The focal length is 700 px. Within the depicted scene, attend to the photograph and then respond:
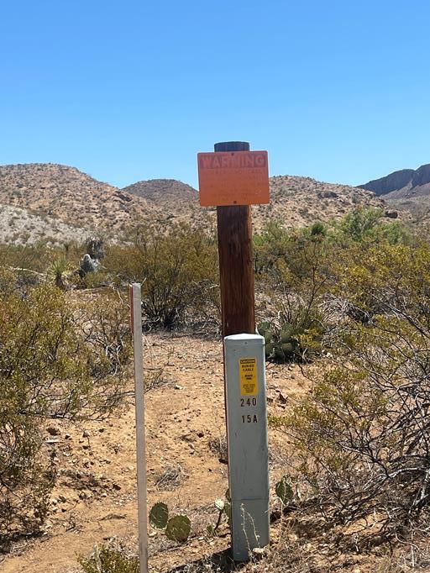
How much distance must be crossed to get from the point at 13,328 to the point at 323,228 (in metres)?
21.0

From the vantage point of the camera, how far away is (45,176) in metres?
65.0

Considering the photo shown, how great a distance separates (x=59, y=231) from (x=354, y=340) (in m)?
37.5

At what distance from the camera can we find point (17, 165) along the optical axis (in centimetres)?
6857

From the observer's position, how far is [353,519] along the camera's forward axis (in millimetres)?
4588

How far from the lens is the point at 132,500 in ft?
22.2

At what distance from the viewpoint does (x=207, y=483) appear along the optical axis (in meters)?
6.94

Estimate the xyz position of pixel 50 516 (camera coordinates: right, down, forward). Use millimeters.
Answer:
(-1486, 2083, 6368)

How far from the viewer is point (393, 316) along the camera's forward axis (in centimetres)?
569

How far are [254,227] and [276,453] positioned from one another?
40664 mm

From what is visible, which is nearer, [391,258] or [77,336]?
[391,258]

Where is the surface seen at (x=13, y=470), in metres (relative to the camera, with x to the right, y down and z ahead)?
(-1.66, 1.52, 5.84)

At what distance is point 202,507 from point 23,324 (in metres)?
2.33

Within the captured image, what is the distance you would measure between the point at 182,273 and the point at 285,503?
31.1ft

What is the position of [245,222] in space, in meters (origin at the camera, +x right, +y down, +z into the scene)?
(0.21, -0.45, 4.87)

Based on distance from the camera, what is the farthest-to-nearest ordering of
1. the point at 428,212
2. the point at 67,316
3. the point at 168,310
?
1. the point at 428,212
2. the point at 168,310
3. the point at 67,316

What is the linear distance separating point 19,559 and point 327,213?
51.6 m

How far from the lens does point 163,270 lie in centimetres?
1473

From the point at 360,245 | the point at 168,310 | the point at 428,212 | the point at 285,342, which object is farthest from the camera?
the point at 428,212

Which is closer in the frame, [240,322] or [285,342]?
[240,322]

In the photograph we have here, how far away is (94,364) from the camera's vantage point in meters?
8.17

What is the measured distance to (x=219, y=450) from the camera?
769 cm

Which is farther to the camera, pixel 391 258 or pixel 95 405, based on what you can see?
pixel 95 405
